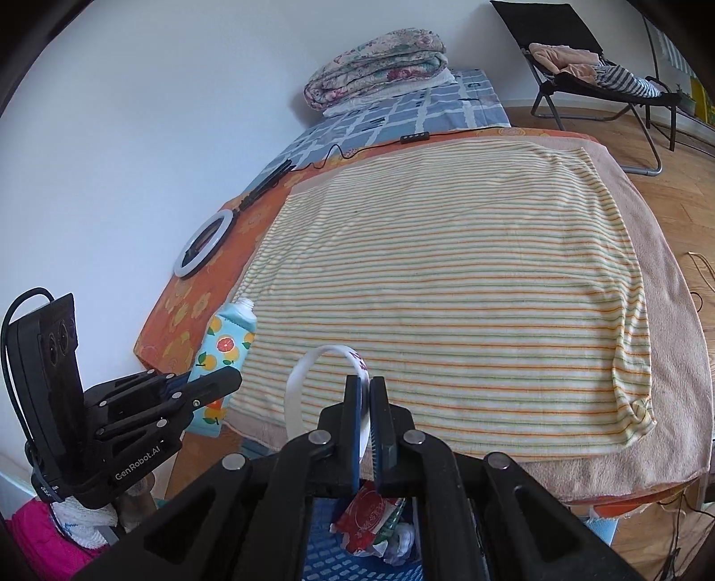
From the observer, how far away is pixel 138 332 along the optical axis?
671 mm

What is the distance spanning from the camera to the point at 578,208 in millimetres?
245

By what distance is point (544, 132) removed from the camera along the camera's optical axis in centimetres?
39.5

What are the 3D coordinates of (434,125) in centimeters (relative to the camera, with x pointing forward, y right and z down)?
(60.8, 20.5, -50.8)

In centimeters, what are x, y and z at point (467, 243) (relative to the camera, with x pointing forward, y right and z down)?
(28.8, 12.2, -7.6)

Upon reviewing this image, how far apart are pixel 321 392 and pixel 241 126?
122.0 cm

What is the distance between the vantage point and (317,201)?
1.583 feet

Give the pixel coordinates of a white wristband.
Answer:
(297, 389)

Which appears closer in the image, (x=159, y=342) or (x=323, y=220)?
(x=323, y=220)

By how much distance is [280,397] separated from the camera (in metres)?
0.281

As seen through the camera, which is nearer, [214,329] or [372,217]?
[214,329]

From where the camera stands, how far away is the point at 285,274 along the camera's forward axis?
393 millimetres

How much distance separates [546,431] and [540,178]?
32.9 centimetres

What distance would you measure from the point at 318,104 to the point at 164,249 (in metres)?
1.037

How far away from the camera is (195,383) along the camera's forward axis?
15.2 centimetres

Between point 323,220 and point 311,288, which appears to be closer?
point 311,288

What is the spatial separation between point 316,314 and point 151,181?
33.34 inches

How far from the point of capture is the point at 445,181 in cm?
36.3
